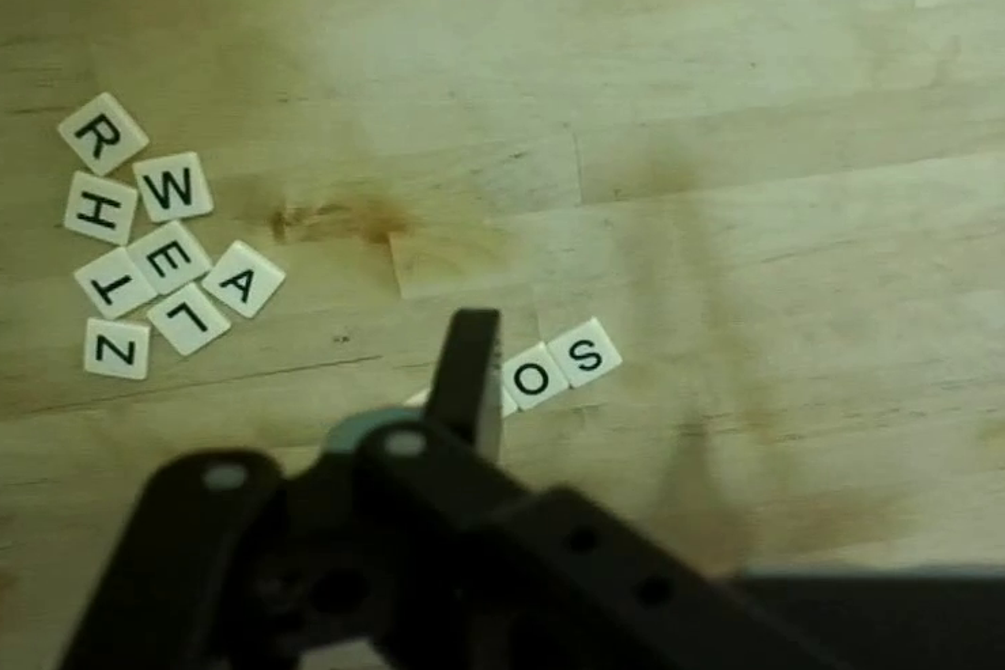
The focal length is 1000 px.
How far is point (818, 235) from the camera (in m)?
0.316
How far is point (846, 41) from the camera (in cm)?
29.5
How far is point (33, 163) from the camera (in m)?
0.294
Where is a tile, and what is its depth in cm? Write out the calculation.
Location: (101, 133)
Endpoints: (77, 155), (128, 114)
Span in pixels = √((128 − 77)² + (155 − 114)²) = 65 px
Real span ≈ 1.9 cm
Depth = focal length × real span ÷ span in pixels = 1000 × 1.9 ÷ 65 = 29.2 cm
